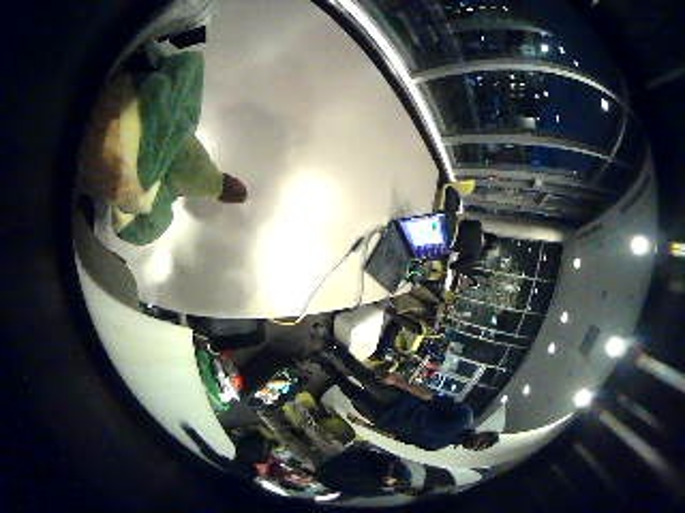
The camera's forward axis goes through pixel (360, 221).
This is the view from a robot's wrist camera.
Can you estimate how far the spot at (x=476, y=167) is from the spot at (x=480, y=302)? 456 cm.
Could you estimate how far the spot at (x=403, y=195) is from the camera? 78 cm.
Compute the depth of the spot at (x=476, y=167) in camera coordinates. 286 cm.
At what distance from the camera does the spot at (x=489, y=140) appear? 200 cm.
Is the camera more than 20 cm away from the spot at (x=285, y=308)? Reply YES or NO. YES.
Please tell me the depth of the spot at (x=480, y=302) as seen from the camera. 429 cm.
